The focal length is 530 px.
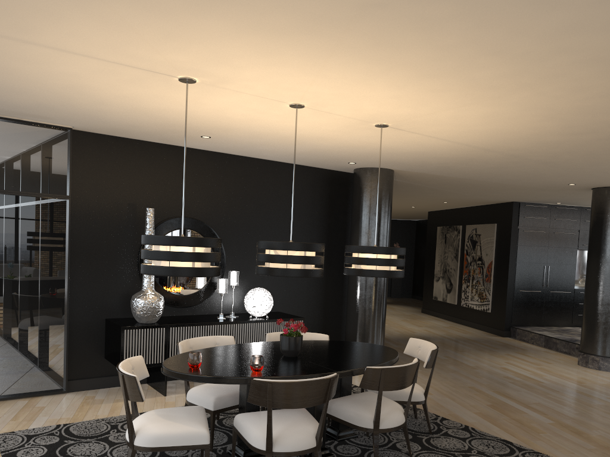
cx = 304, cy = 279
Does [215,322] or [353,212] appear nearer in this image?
[215,322]

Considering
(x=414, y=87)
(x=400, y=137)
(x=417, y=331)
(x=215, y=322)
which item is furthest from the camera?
(x=417, y=331)

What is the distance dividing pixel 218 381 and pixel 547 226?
30.2 feet

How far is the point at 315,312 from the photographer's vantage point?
290 inches

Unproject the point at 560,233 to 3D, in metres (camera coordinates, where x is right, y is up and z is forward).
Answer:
(5.23, 0.93, 10.74)

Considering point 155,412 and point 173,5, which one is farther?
point 155,412

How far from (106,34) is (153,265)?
1358mm

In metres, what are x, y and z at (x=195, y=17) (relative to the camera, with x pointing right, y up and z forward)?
(-0.53, 1.27, 2.56)

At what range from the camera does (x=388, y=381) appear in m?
3.84

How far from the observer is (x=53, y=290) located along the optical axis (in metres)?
5.38

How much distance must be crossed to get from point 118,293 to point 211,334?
1.11 m

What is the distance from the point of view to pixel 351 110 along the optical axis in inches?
164

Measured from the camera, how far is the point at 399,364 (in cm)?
764

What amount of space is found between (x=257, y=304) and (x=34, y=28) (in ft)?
12.7

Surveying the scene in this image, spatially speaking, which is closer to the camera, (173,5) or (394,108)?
(173,5)

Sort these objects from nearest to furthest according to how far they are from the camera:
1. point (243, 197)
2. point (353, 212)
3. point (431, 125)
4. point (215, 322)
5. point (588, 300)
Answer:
point (431, 125)
point (215, 322)
point (243, 197)
point (353, 212)
point (588, 300)

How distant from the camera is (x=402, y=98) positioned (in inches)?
148

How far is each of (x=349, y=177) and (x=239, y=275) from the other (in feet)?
7.31

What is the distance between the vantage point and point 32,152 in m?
5.17

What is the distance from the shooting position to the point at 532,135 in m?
4.71

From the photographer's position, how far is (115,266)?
225 inches

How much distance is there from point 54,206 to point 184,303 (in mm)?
1748

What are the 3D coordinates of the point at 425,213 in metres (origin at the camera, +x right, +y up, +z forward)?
(3.45, 1.86, 15.06)
